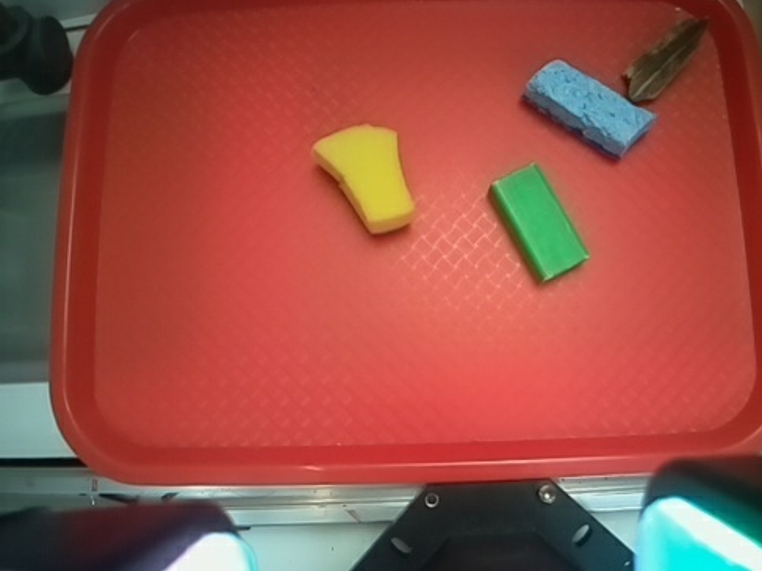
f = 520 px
Prompt: Is the width of the green block at pixel x=539, y=222 smaller than 0.06 m?
[A] No
[B] Yes
Response: B

Prompt: Could you check if the wood chip is to the left or right of the green block at pixel x=539, y=222 in this image?
[A] left
[B] right
Response: B

Prompt: Taking the wood chip as the reference point, is the red tray at pixel x=415, y=462 to the right or to the left in the picture?
[A] left
[B] right
Response: A

Prompt: To bring the yellow sponge at pixel x=368, y=175 to the green block at pixel x=539, y=222, should the robot move it toward the left or the right side of the image?
[A] right
[B] left
Response: A

Prompt: With the blue sponge at pixel x=589, y=107 as the goal, is the required motion of the yellow sponge at pixel x=368, y=175 to the left or to the right in the image?
[A] left
[B] right
Response: B

Prompt: In the image, is the red tray at pixel x=415, y=462 up or down from the blue sponge at pixel x=589, y=107?
[A] up
[B] down
Response: B

Prompt: in the photo, does the wood chip have to go down or up to get to the red tray at pixel x=415, y=462?
[A] down
[B] up
Response: A

